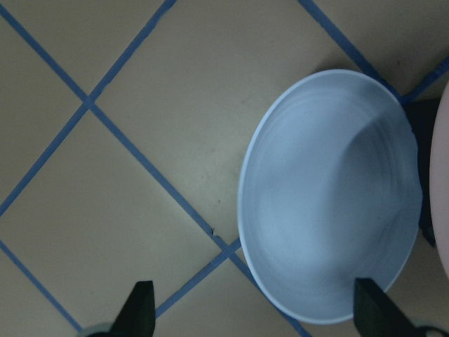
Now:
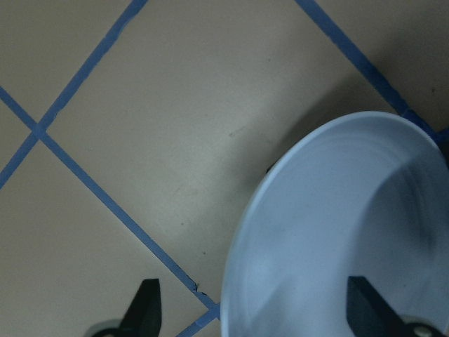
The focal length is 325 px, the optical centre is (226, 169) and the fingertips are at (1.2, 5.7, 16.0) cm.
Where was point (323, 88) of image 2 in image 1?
[315, 62]
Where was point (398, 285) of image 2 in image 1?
[373, 218]
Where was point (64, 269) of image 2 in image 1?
[105, 218]
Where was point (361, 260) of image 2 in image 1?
[341, 196]
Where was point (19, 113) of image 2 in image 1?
[73, 88]
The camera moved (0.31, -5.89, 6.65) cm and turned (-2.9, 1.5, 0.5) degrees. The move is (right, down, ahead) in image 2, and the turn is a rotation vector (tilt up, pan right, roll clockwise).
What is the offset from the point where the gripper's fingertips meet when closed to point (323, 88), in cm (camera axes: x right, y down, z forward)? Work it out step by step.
Same point in image 1: (315, 62)
Lens distortion: small
With the camera's turn undone = (315, 62) rotated by (2.9, -1.5, -0.5) degrees = (306, 43)
Parallax in y = 43 - 88 = -45 px
Pixels from centre = 43 - 169 = -126 px
Depth = (focal length × move down - pixels from centre × move ahead) / parallax = (325 × (-5.89) - (-126) × 6.65) / (-45) = (-1914.25 - (-837.9)) / (-45) = -1076.35 / (-45) = 23.9 cm
Right of the camera = (x - centre x) × depth / focal length = (323 - 226) × 23.9 / 325 = 7.1 cm
Down from the camera = (y - centre y) × depth / focal length = (88 - 169) × 23.9 / 325 = -6.0 cm
Offset = (right, down, depth) - fingertips = (7.1, -6.0, 23.9) - (1.2, 5.7, 16.0) = (5.9, -11.7, 7.9) cm
If I closed now, would that point be between the fingertips? no
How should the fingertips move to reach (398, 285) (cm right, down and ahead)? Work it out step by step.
Same point in image 1: (373, 218)
Lens distortion: small
With the camera's turn undone = (373, 218) rotated by (2.9, -1.5, -0.5) degrees = (362, 200)
Parallax in y = 200 - 285 = -85 px
Pixels from centre = 200 - 169 = 31 px
Depth = (focal length × move down - pixels from centre × move ahead) / parallax = (325 × (-5.89) - 31 × 6.65) / (-85) = (-1914.25 - 206.15) / (-85) = -2120.4 / (-85) = 24.9 cm
Right of the camera = (x - centre x) × depth / focal length = (398 - 226) × 24.9 / 325 = 13.2 cm
Down from the camera = (y - centre y) × depth / focal length = (285 - 169) × 24.9 / 325 = 8.9 cm
Offset = (right, down, depth) - fingertips = (13.2, 8.9, 24.9) - (1.2, 5.7, 16.0) = (12.0, 3.2, 8.9) cm
If I closed now, would that point be between the fingertips? no
